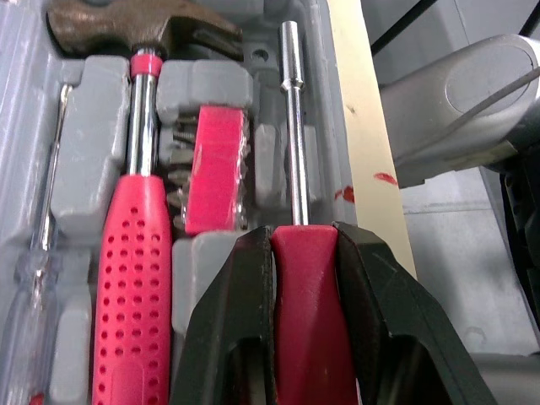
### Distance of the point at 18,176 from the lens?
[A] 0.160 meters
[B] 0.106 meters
B

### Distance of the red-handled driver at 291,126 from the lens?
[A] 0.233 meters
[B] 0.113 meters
B

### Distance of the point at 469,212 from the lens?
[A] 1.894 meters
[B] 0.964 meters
B

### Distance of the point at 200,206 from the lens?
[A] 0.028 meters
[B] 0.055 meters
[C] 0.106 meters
C

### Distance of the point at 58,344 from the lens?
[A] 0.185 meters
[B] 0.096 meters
B

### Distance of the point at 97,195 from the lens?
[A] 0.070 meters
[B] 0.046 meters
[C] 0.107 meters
C

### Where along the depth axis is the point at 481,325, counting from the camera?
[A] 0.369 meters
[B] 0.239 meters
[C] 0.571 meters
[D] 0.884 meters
D

